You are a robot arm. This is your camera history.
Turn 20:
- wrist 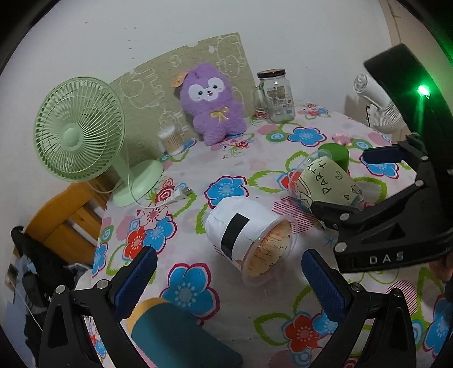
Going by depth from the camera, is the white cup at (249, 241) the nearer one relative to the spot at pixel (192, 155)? yes
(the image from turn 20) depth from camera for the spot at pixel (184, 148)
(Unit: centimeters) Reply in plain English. From where the picture was taken, the spot at pixel (184, 148) is about 48.3 centimeters away.
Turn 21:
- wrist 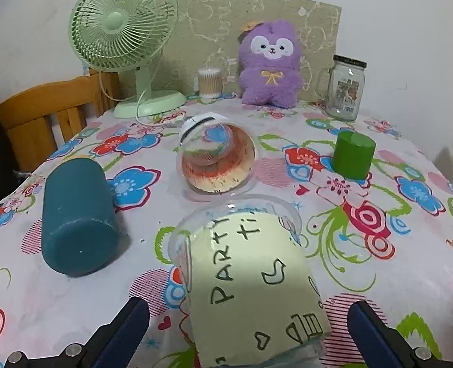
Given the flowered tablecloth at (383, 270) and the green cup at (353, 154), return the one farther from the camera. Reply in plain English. Of the flowered tablecloth at (383, 270) and the green cup at (353, 154), the more remote from the camera is the green cup.
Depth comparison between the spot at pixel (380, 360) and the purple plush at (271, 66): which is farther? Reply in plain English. Between the spot at pixel (380, 360) and the purple plush at (271, 66), the one lying at greater depth is the purple plush at (271, 66).
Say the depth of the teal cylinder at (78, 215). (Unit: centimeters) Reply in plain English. From the viewpoint of this photo, the teal cylinder at (78, 215) is 14.0 centimeters away.
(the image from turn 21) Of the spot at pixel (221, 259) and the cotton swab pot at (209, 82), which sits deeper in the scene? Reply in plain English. As for the spot at pixel (221, 259) and the cotton swab pot at (209, 82), the farther away is the cotton swab pot at (209, 82).
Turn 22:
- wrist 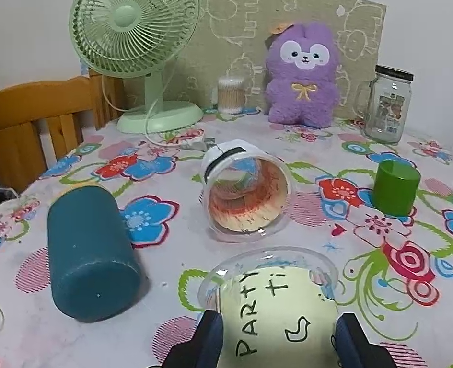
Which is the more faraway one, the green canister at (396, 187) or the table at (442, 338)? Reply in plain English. Looking at the green canister at (396, 187) and the table at (442, 338), the one further back is the green canister.
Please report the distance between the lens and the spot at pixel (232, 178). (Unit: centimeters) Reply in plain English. The photo places the spot at pixel (232, 178) at a depth of 33.4 centimeters.
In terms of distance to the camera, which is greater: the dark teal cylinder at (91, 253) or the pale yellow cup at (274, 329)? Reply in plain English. Of the dark teal cylinder at (91, 253) and the pale yellow cup at (274, 329), the more distant from the viewpoint is the dark teal cylinder.
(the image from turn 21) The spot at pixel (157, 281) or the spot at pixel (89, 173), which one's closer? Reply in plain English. For the spot at pixel (89, 173) versus the spot at pixel (157, 281), closer to the camera is the spot at pixel (157, 281).
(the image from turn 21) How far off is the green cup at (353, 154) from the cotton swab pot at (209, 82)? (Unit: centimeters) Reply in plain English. The distance from the cotton swab pot at (209, 82) to the green cup at (353, 154) is 41.1 centimeters.
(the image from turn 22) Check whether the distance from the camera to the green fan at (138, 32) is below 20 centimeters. no
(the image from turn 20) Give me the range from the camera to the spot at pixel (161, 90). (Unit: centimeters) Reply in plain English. The camera sees the spot at pixel (161, 90) at a depth of 39.3 centimeters.
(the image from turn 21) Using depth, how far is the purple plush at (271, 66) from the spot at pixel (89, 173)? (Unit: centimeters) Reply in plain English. In the real scene, the purple plush at (271, 66) and the spot at pixel (89, 173) are separated by 42.5 centimeters, point to point.
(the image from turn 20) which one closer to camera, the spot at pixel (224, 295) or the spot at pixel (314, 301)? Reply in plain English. Between the spot at pixel (224, 295) and the spot at pixel (314, 301), the one that comes first in depth is the spot at pixel (314, 301).
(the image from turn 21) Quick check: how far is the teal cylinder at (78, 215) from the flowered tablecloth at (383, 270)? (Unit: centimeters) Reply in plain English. The distance separating the teal cylinder at (78, 215) and the flowered tablecloth at (383, 270) is roughly 23.0 centimeters.
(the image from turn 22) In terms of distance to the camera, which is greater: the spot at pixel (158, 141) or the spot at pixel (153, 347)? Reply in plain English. Depth comparison of the spot at pixel (158, 141) and the spot at pixel (153, 347): the farther is the spot at pixel (158, 141).
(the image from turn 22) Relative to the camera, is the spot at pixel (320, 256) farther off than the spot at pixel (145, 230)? no
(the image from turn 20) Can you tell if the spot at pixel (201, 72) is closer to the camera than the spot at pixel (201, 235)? no
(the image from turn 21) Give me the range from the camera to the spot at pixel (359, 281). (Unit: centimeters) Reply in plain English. The spot at pixel (359, 281) lies at roughly 14.8 centimeters from the camera.
